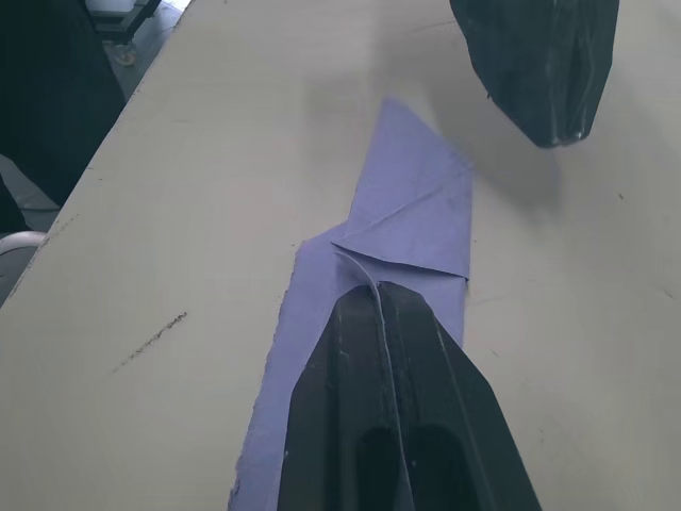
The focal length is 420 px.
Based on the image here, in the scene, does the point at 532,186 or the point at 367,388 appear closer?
the point at 367,388

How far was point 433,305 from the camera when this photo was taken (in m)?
0.10

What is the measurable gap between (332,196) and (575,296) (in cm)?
6.9

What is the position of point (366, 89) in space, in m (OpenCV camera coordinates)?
(0.010, -0.059, 0.151)

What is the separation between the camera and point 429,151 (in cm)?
13.0

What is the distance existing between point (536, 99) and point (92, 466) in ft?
0.40

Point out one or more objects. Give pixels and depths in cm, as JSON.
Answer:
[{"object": "paper", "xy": [420, 213], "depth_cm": 11.5}]

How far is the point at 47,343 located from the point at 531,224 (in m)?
0.13

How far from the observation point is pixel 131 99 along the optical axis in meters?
0.15

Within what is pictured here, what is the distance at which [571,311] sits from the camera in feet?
0.33

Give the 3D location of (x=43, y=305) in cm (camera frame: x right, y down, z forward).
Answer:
(-7.4, 1.3, 10.2)

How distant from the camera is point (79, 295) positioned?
0.10m

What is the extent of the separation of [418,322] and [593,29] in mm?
71

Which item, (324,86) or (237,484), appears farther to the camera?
(324,86)

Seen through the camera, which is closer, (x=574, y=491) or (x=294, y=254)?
(x=574, y=491)

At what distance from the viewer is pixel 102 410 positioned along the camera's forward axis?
8.8 centimetres

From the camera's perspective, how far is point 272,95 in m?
0.15

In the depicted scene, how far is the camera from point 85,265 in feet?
0.36
